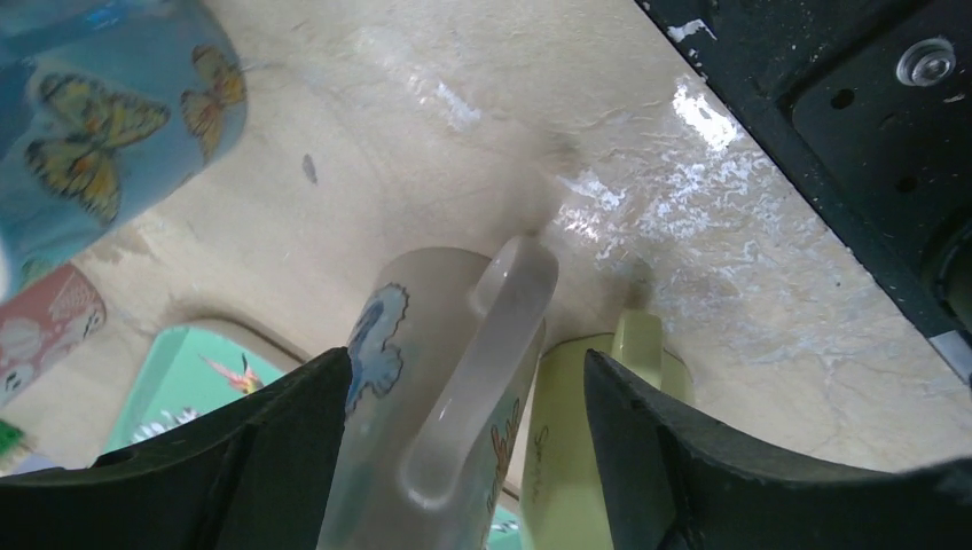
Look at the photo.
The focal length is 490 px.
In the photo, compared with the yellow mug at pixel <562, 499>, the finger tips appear higher.
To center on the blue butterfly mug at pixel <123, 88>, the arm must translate left.
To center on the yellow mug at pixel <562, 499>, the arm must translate right.
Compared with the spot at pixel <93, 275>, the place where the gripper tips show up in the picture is lower.
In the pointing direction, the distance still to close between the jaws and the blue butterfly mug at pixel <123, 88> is 7 centimeters.
